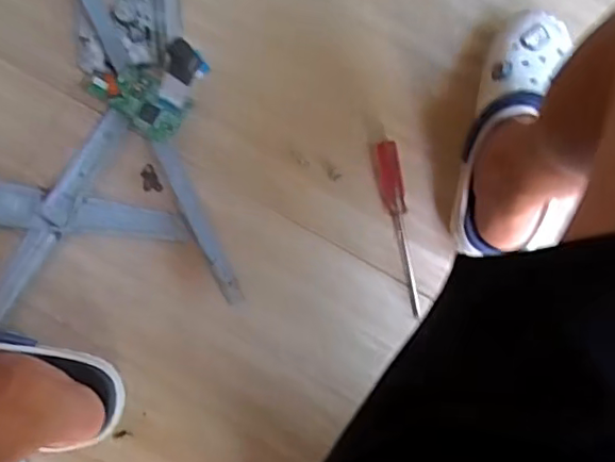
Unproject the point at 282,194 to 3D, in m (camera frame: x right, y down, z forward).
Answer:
(-0.027, -0.039, 0.682)

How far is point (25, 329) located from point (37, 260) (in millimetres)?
71

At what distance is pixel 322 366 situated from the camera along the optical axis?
656mm

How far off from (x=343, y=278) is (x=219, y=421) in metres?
0.191

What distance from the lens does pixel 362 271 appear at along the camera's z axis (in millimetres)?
676

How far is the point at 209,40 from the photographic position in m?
0.706

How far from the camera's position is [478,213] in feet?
2.087

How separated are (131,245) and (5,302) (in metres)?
0.135

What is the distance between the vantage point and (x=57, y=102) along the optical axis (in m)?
0.709

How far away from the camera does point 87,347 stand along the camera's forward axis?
2.168 feet

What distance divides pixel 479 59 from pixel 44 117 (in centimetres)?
47.8

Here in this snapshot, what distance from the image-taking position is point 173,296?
2.191 ft

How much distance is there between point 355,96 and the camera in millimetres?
697

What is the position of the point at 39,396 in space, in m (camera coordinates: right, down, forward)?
(-0.216, 0.134, 0.519)

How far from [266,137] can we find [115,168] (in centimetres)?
16.2

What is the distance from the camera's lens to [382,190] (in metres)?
0.681

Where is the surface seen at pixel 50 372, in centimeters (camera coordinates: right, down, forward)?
(-22.4, 12.3, 56.1)

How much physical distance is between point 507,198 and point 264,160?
0.253 meters
